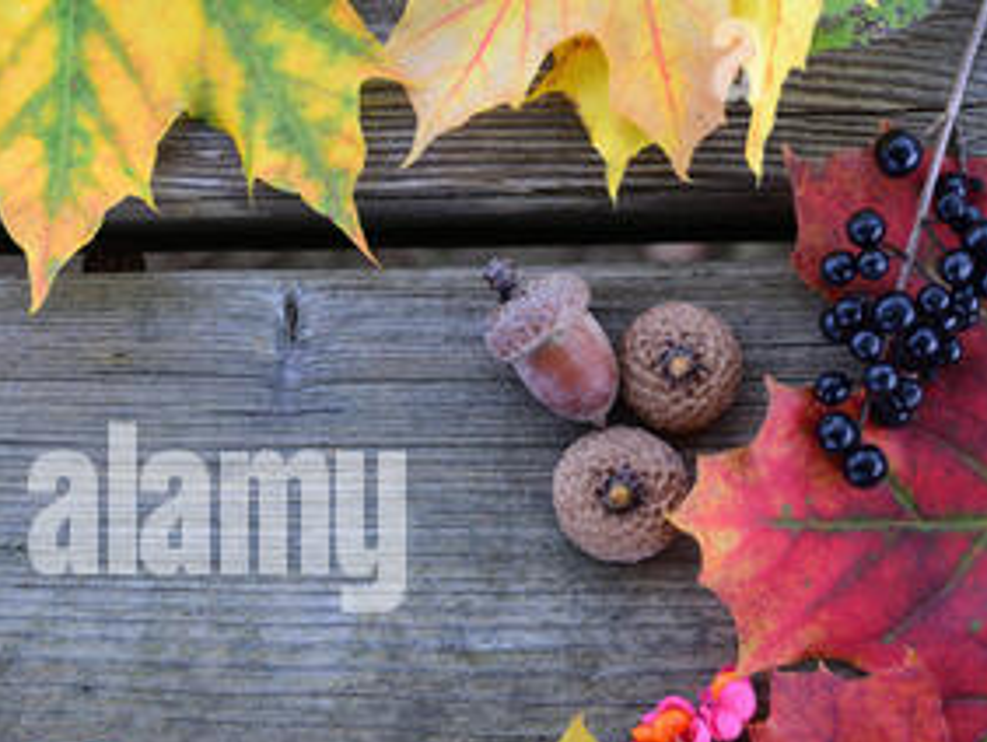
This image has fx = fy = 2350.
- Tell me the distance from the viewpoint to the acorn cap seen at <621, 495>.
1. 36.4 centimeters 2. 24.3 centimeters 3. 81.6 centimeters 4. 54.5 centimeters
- 1.
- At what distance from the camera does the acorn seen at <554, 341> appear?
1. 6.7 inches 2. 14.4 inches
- 2.
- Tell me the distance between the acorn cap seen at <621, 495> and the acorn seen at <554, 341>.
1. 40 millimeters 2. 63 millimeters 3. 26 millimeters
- 3.
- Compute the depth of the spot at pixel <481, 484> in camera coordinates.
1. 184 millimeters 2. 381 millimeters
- 2.
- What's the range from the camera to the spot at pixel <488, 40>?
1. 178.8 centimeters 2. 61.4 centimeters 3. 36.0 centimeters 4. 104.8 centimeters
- 3.
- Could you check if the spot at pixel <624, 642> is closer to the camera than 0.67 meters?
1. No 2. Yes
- 2.
